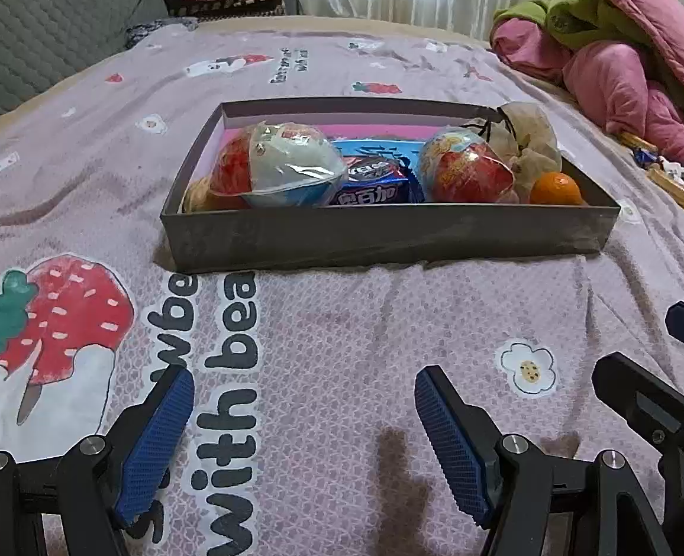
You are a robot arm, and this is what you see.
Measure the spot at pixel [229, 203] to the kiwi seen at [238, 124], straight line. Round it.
I don't see any kiwi in this image.
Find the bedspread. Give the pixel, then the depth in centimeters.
[314, 342], 16 cm
